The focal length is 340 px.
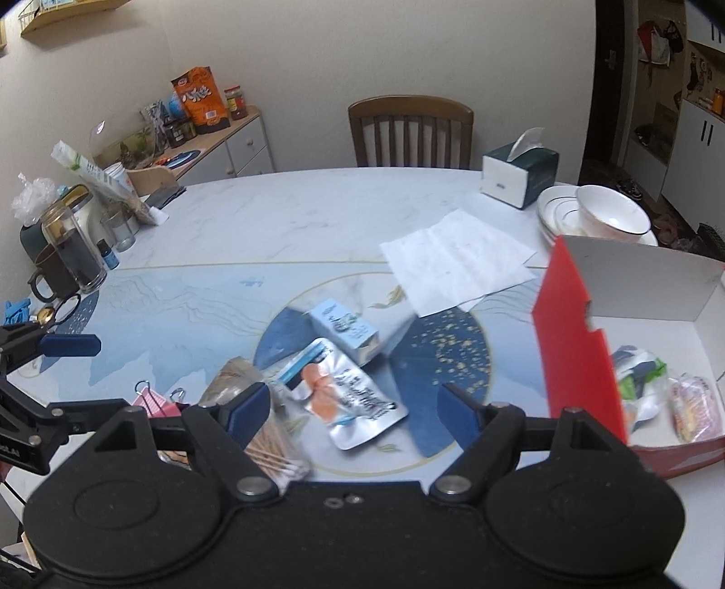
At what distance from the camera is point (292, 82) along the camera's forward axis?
104.5cm

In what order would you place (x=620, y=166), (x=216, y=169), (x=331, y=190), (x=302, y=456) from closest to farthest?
1. (x=302, y=456)
2. (x=331, y=190)
3. (x=216, y=169)
4. (x=620, y=166)

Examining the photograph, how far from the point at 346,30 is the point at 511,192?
914 mm

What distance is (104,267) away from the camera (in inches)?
21.38

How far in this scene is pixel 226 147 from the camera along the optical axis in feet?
3.161

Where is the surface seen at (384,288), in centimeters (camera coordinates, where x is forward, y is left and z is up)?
(40.3, -3.3, 2.5)

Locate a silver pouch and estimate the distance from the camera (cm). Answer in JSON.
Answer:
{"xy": [349, 399], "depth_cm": 29.0}

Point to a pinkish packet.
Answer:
[693, 408]

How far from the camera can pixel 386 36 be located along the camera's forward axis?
34.55 inches

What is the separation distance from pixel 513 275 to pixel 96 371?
0.574m

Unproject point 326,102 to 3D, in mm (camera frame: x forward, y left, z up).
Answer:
(1097, 113, 782)

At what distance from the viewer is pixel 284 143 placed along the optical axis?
1248 mm

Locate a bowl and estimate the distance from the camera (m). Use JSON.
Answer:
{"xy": [612, 213], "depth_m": 0.361}

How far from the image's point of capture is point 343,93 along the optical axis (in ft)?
3.489

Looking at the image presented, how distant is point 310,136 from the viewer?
1.211m

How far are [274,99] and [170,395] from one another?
1.206 m

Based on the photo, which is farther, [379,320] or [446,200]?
[446,200]

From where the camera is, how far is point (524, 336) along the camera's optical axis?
1.083 ft

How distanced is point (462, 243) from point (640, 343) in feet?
0.903

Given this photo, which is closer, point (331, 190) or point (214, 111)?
point (331, 190)
